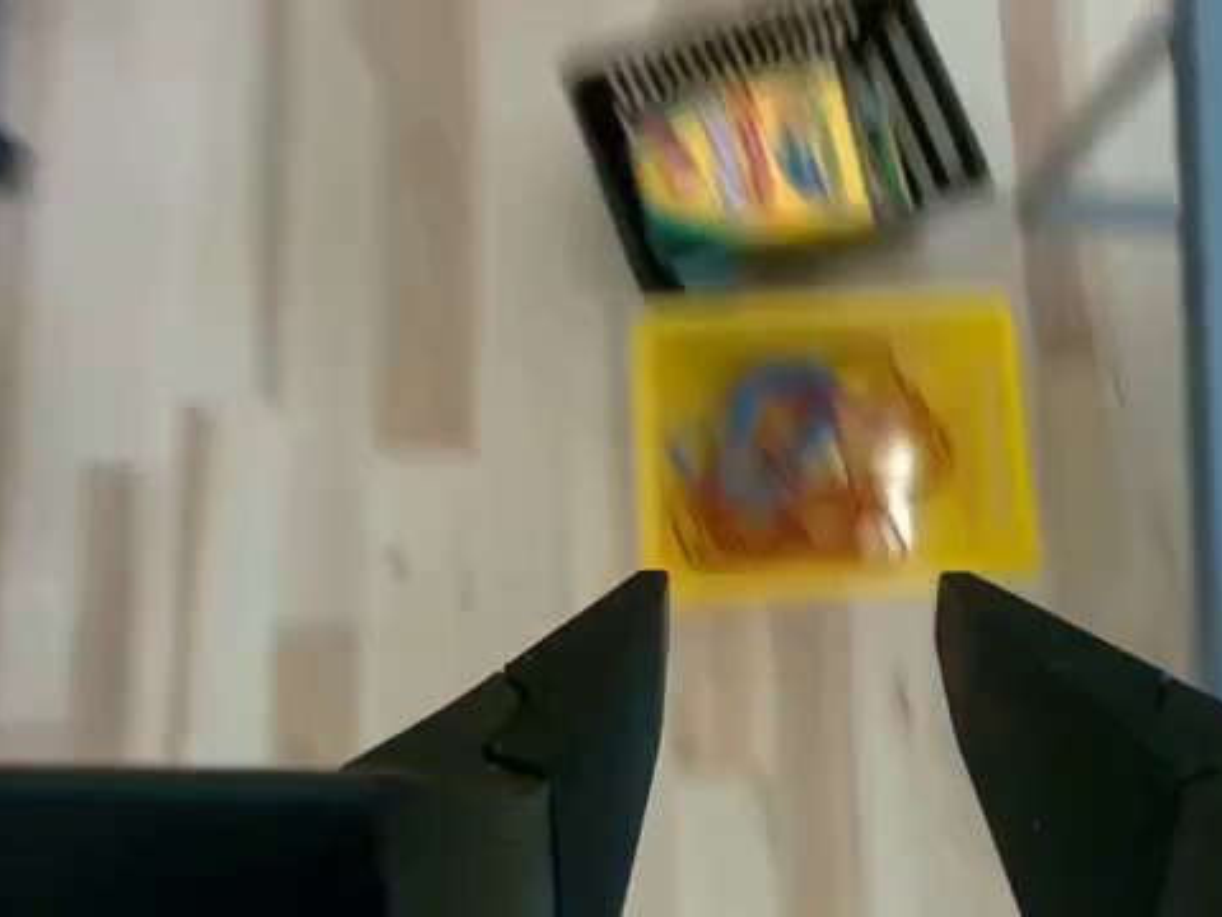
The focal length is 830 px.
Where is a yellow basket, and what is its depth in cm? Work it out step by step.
Pixel: (706, 334)
Opposite edges: (827, 294), (839, 591)
Size in the image = sqrt((839 - 827)**2 + (591 - 294)**2) = 297 px
Actual size ~ 13.1 cm
Distance = focal length * actual size / size in the image = 830 * 13.1 / 297 = 36.6 cm
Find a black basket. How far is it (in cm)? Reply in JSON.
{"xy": [604, 90], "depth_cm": 36.2}
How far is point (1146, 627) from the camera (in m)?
0.374
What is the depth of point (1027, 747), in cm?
8.0
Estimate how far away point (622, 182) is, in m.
0.356
